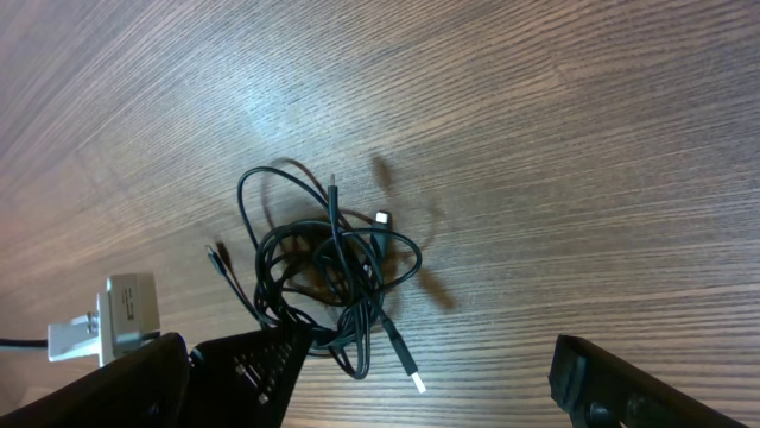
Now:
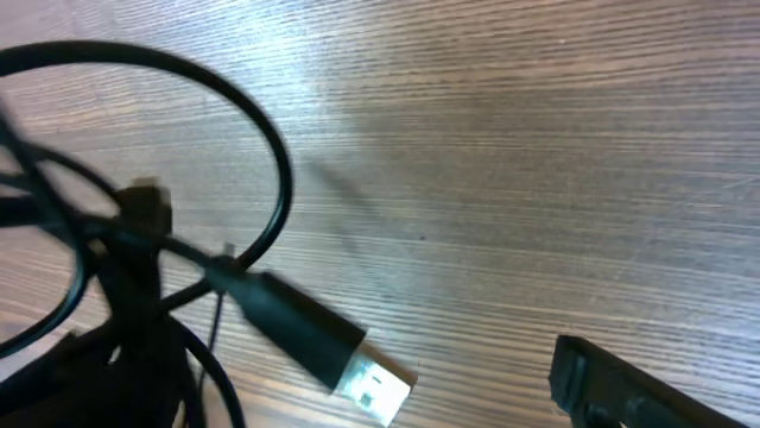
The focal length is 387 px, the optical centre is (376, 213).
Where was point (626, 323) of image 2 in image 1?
[531, 310]
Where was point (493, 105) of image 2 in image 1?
[371, 169]
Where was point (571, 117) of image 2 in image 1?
[425, 164]
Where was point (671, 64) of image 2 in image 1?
[473, 112]
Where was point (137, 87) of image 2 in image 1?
[141, 213]
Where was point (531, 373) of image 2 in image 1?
[482, 368]
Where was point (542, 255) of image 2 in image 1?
[448, 270]
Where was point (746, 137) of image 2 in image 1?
[544, 150]
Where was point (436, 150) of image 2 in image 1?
[346, 210]
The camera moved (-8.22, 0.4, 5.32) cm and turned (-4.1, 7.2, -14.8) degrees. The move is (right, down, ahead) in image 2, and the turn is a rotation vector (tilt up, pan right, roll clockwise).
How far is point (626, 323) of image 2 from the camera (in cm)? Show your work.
Same point in image 1: (531, 310)
Lens distortion: small
Corrected for the turn = (531, 310) rotated by (4.1, -7.2, 14.8) degrees = (451, 306)
Disparity in x = 451 − 626 = -175 px
Pixels from centre = 451 − 376 = 75 px
Depth = (focal length × move right − pixels from centre × move ahead) / disparity = (387 × (-8.22) − 75 × 5.32) / (-175) = (-3181.14 − 399) / (-175) = -3580.14 / (-175) = 20.5 cm
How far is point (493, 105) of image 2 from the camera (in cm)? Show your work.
Same point in image 1: (371, 169)
Lens distortion: small
Corrected for the turn = (371, 169) rotated by (4.1, -7.2, 14.8) degrees = (338, 134)
Disparity in x = 338 − 493 = -155 px
Pixels from centre = 338 − 376 = -38 px
Depth = (focal length × move right − pixels from centre × move ahead) / disparity = (387 × (-8.22) − (-38) × 5.32) / (-155) = (-3181.14 − (-202.16)) / (-155) = -2978.98 / (-155) = 19.2 cm
